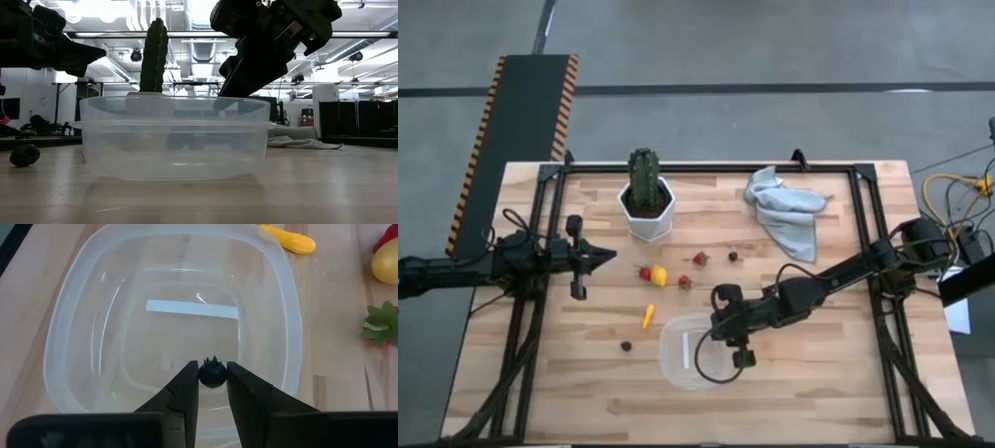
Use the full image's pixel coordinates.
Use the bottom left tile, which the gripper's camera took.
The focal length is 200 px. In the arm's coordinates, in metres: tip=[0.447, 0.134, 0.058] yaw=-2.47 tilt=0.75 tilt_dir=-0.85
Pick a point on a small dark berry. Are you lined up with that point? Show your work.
Small dark berry: at (211, 373)
Going straight down, the gripper lands at: (217, 369)
Offset right in the image ≈ -0.003 m
Offset up in the image ≈ -0.003 m
Image right, in the arm's axes = (cos(yaw), sin(yaw)) = (cos(-2.47), sin(-2.47)) = (-0.783, -0.622)
Image up, in the arm's axes = (-sin(yaw), cos(yaw)) = (0.622, -0.783)
Move = offset right * image right + offset up * image up = -0.003 * (-0.783, -0.622) + (-0.003) * (0.622, -0.783) = (0.000, 0.004) m
Target = tip + move = (0.447, 0.134) + (0.000, 0.004) = (0.447, 0.138) m
Length of the move = sqrt(0.000^2 + 0.004^2) = 0.004 m
Lined up (within 0.02 m)? 0.004 < 0.02, so yes
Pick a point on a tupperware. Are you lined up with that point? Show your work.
Tupperware: at (81, 305)
Going straight down, the gripper lands at: (217, 369)
Offset right in the image ≈ -0.128 m
Offset up in the image ≈ 0.077 m
Image right, in the arm's axes = (cos(yaw), sin(yaw)) = (cos(-2.47), sin(-2.47)) = (-0.783, -0.622)
Image up, in the arm's axes = (-sin(yaw), cos(yaw)) = (0.622, -0.783)
Move = offset right * image right + offset up * image up = -0.128 * (-0.783, -0.622) + 0.077 * (0.622, -0.783) = (0.148, 0.019) m
Target = tip + move = (0.447, 0.134) + (0.148, 0.019) = (0.595, 0.153) m
Length of the move = sqrt(0.148^2 + 0.019^2) = 0.149 m
Lined up (within 0.02 m)? 0.149 >= 0.02, so no
